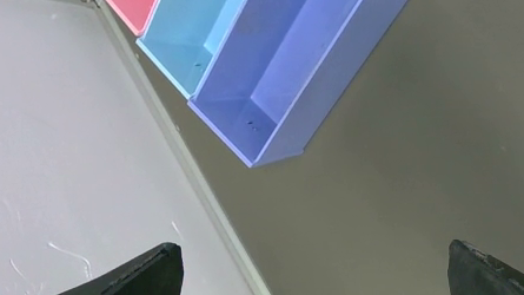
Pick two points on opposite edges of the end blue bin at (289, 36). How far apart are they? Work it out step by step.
Actual size ≈ 9.3 cm
Opposite edges: (244, 4), (350, 79)
Size in the image = √((350 − 244)² + (79 − 4)²) = 130 px
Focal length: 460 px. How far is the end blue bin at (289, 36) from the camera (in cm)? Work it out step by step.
Distance = focal length × actual size ÷ size in the image = 460 × 9.3 ÷ 130 = 32.9 cm
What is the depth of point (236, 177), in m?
0.447
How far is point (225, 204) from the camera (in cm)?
46.1
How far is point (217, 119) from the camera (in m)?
0.352
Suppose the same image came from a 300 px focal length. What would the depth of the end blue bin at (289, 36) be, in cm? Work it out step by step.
Distance = focal length × actual size ÷ size in the image = 300 × 9.3 ÷ 130 = 21.5 cm
